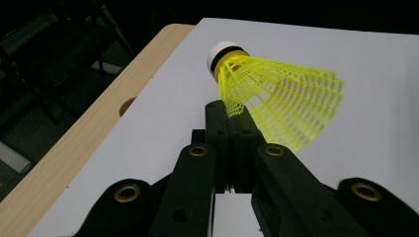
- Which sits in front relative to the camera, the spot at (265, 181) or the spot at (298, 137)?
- The spot at (265, 181).
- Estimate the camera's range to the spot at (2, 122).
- About 137.1 cm.
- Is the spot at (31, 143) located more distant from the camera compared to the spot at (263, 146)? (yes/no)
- Yes.
